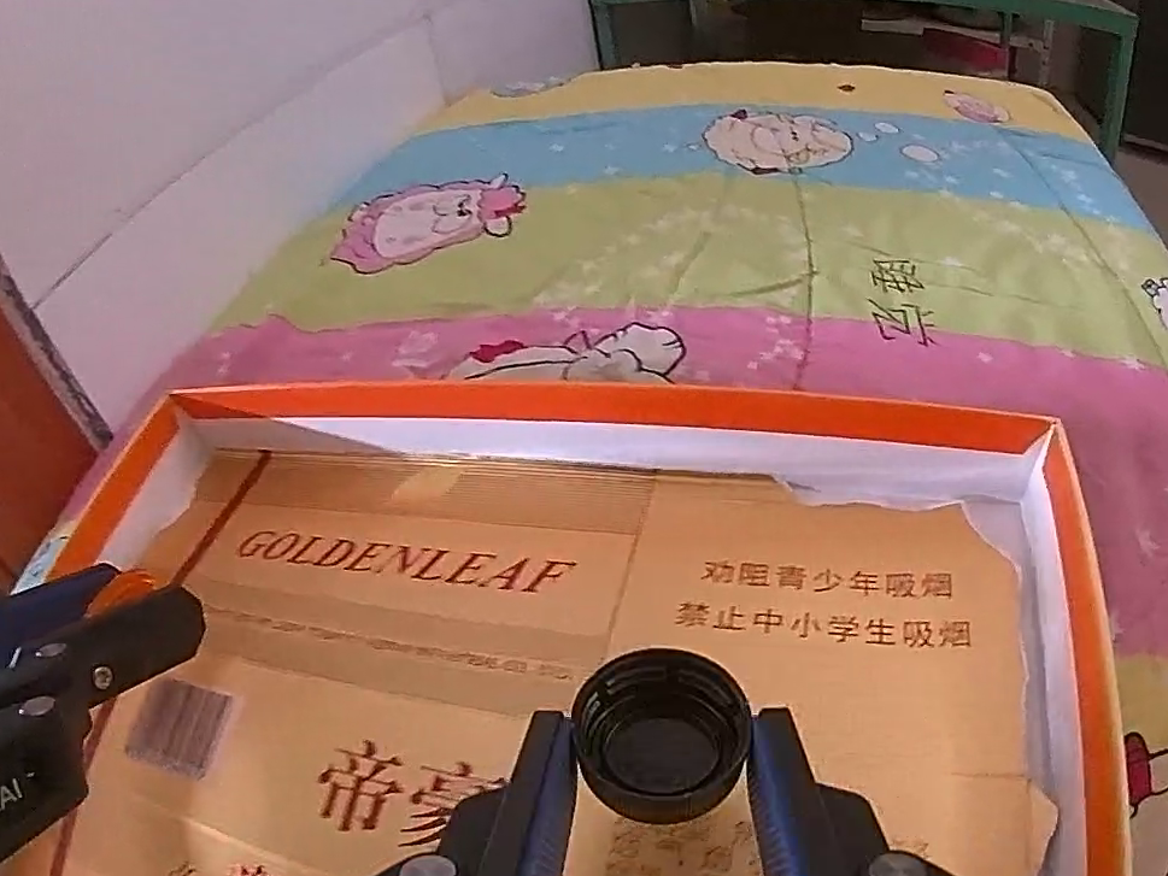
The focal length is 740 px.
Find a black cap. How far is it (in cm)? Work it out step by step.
Pixel: (662, 745)
Endpoints: (661, 648), (661, 824)
Size in pixels = 824 - 648 = 176 px
Actual size ≈ 3.0 cm
Depth = focal length × actual size / size in pixels = 740 × 3.0 / 176 = 12.6 cm
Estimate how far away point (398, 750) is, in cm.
16.6
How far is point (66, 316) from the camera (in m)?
0.249
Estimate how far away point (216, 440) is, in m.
0.245
